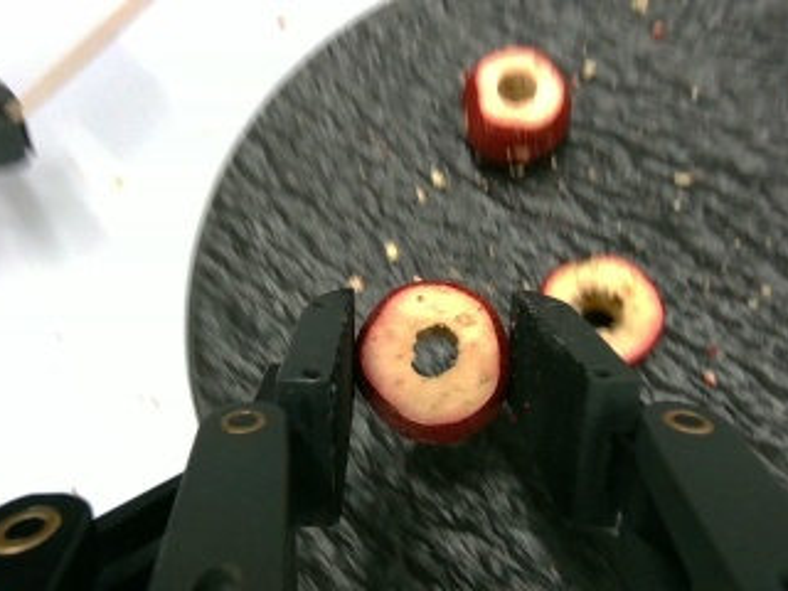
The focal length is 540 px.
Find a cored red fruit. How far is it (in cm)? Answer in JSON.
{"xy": [518, 92], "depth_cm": 14.9}
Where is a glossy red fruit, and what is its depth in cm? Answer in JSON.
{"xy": [437, 405], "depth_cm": 8.0}
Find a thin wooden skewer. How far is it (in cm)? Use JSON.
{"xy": [87, 45], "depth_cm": 24.3}
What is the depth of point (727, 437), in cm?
6.4
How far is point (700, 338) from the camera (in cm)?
13.2
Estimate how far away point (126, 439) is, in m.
0.17
